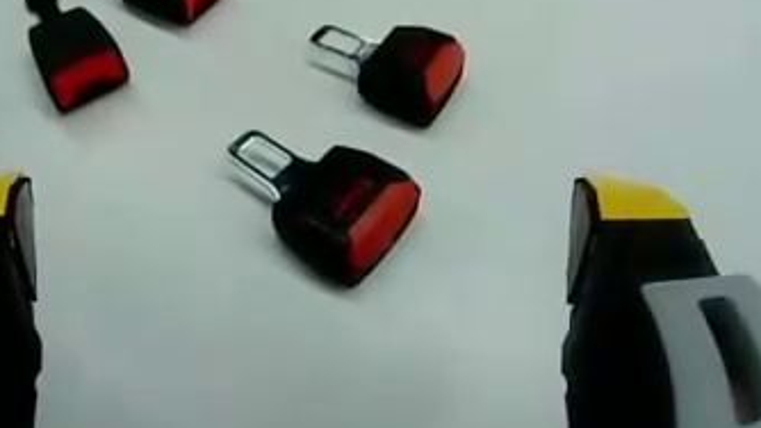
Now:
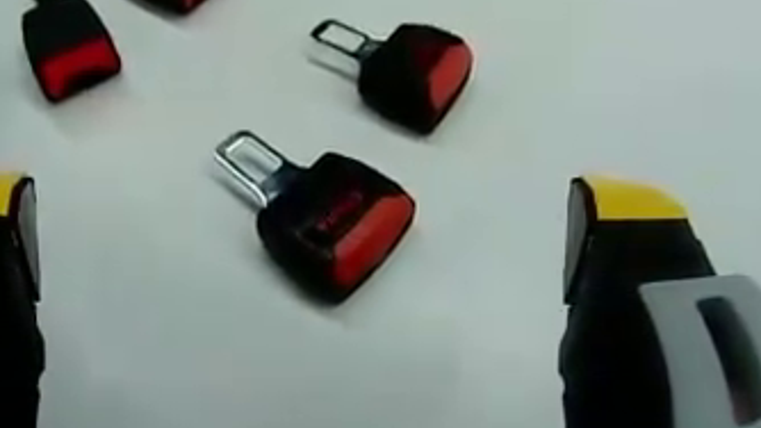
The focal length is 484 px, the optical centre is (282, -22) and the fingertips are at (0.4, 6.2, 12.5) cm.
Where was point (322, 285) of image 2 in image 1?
[337, 269]
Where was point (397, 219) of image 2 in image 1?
[405, 204]
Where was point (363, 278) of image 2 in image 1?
[375, 262]
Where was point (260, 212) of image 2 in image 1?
[274, 205]
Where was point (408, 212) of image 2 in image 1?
[415, 199]
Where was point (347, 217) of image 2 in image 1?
[358, 202]
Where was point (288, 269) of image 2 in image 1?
[303, 256]
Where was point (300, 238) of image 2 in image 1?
[315, 224]
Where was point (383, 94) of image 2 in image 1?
[382, 92]
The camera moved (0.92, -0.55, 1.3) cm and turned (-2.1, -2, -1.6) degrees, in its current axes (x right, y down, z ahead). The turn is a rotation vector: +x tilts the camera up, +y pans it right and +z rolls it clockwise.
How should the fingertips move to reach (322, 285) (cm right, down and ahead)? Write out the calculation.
Match in image 1: (337, 269)
Lens distortion: too large to triangulate
Depth ≈ 15.3 cm
Right of the camera ≈ 1.5 cm
Down from the camera ≈ 11.4 cm
Offset = (right, down, depth) - fingertips = (1.5, 11.4, 15.3) - (0.4, 6.2, 12.5) = (1.1, 5.2, 2.8) cm
Between the fingers? no
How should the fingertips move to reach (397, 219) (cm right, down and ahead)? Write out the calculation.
Match in image 1: (405, 204)
Lens distortion: too large to triangulate
Depth ≈ 16.6 cm
Right of the camera ≈ 4.4 cm
Down from the camera ≈ 9.3 cm
Offset = (right, down, depth) - fingertips = (4.4, 9.3, 16.6) - (0.4, 6.2, 12.5) = (4.0, 3.1, 4.1) cm
Between the fingers? no
